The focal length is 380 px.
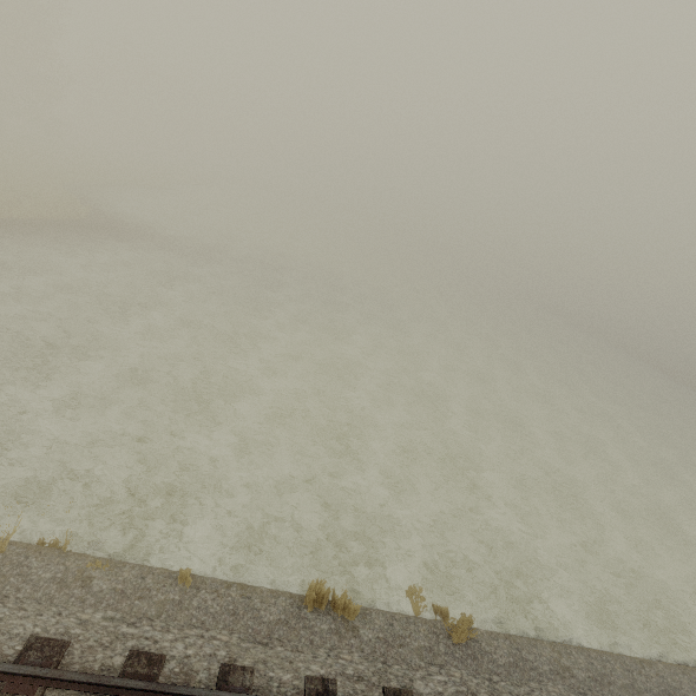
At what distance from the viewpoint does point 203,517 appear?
31.5 feet

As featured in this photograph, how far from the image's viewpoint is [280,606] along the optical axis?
729 centimetres

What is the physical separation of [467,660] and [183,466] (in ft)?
27.4

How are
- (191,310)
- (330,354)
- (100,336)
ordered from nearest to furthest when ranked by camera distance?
(100,336) < (191,310) < (330,354)

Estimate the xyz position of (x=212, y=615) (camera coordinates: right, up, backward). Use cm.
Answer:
(-244, -481, -670)

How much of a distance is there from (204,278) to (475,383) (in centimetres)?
1858

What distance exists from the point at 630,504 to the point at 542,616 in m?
11.0

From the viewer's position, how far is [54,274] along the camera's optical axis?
17.1 m

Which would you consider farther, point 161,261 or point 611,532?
point 161,261

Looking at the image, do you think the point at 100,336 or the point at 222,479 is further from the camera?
the point at 100,336

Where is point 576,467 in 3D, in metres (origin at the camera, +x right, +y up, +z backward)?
(11.70, -6.16, -19.64)

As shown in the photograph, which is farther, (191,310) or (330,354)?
(330,354)

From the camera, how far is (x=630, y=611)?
1211 centimetres

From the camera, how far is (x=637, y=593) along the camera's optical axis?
1295 cm

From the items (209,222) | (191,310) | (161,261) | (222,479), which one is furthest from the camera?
(209,222)

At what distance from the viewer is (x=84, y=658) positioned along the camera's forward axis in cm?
546

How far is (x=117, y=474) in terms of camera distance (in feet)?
31.9
